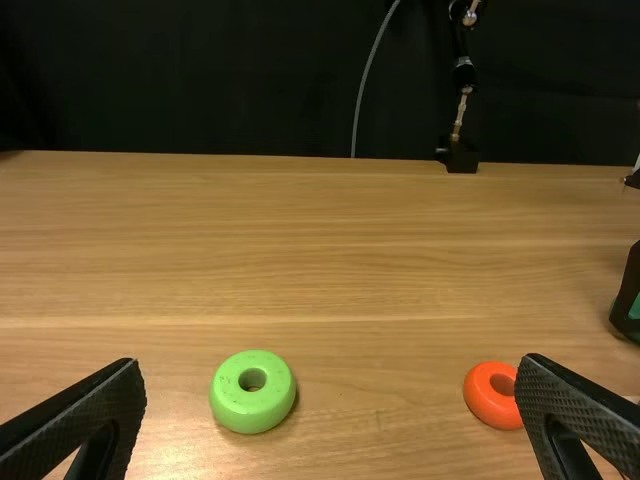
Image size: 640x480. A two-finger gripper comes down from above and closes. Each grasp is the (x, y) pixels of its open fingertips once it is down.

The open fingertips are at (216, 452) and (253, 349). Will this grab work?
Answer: Yes

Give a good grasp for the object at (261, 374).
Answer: [[192, 404], [311, 389]]

